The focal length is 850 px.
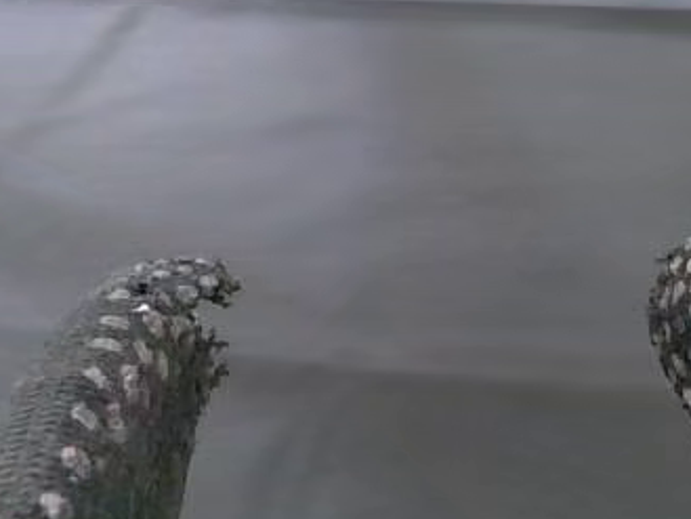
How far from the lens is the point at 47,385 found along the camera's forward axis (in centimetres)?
7.1

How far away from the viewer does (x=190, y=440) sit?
0.290ft

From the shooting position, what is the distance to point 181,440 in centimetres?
8.5

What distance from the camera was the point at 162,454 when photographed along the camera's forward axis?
7.9 centimetres

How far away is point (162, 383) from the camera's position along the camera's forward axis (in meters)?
0.081

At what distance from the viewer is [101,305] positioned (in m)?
0.084
